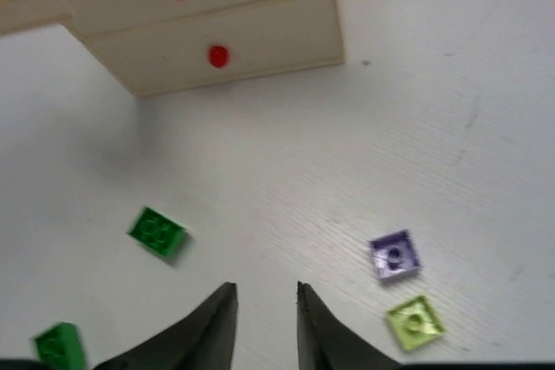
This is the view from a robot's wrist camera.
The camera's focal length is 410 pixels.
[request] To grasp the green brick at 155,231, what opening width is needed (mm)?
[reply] Roughly 31 mm.
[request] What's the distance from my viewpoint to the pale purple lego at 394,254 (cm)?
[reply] About 31.0 cm.
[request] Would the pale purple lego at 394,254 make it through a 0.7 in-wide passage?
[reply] No.
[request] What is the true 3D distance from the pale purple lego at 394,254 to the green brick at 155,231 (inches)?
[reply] They're about 8.2 in apart.
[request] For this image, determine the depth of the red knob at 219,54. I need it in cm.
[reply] Approximately 36.9 cm.
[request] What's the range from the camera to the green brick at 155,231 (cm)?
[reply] 36.5 cm or so.
